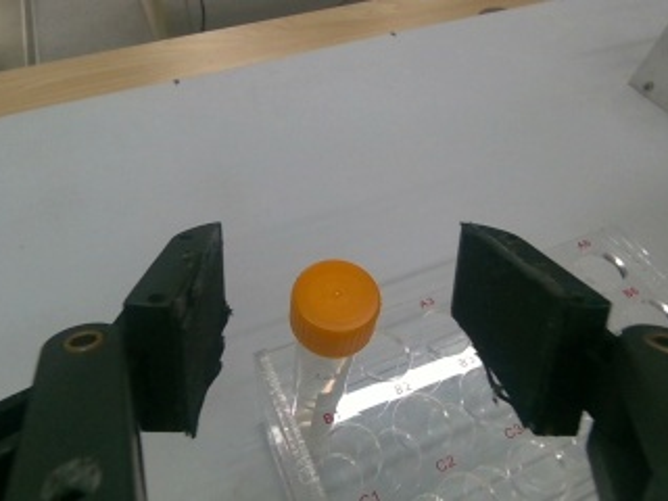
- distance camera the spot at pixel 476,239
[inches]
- I'd estimate 3.9 in.
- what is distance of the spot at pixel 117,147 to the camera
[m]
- About 0.300 m from the camera.
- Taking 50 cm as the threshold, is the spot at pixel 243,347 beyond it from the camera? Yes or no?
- no
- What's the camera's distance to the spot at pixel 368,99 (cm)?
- It's about 35.4 cm away.
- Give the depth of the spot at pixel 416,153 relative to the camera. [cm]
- The depth is 32.1 cm.
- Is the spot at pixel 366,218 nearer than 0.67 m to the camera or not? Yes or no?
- yes
